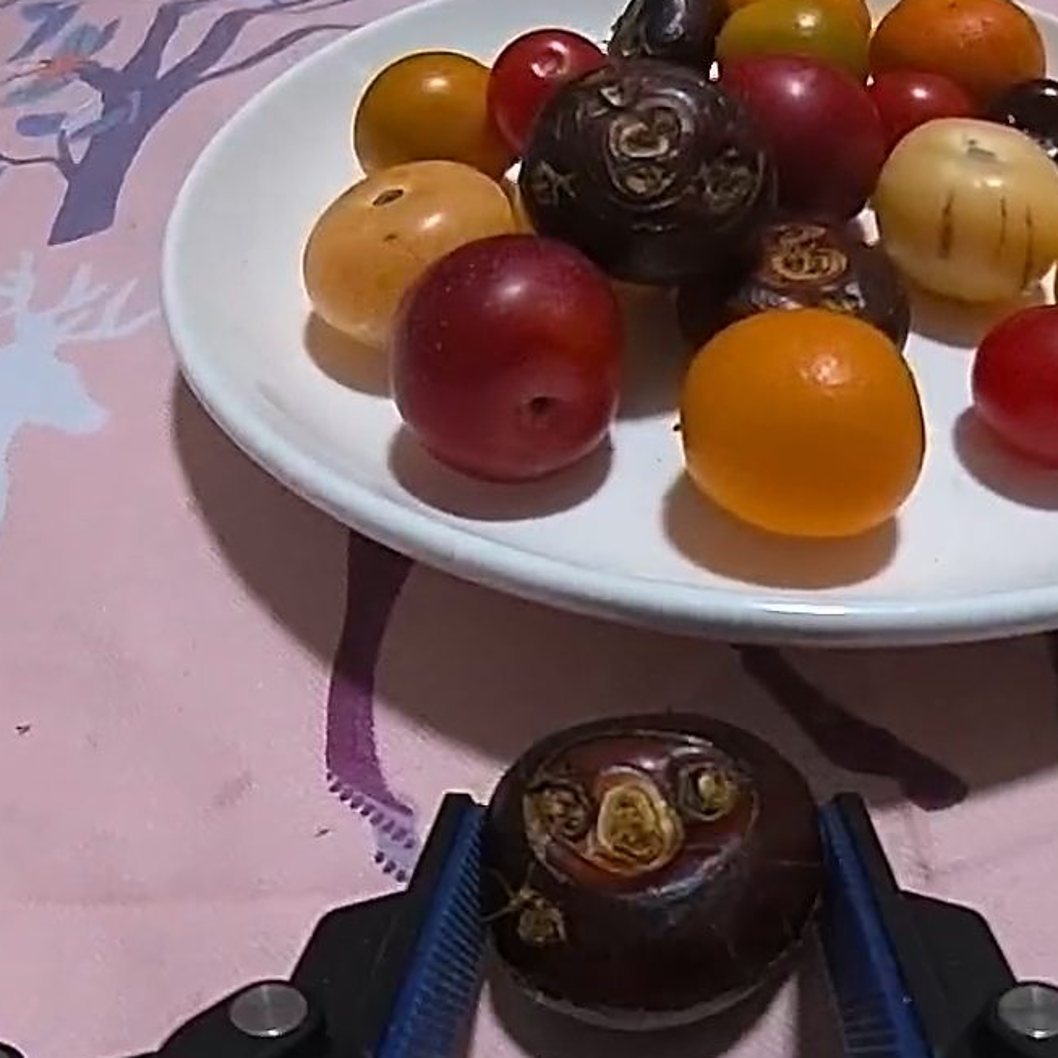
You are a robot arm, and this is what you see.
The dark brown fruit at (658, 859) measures 3.8 centimetres across.
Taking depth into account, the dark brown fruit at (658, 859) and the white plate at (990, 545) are 8.5 centimetres apart.
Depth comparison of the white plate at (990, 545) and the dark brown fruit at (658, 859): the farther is the white plate.
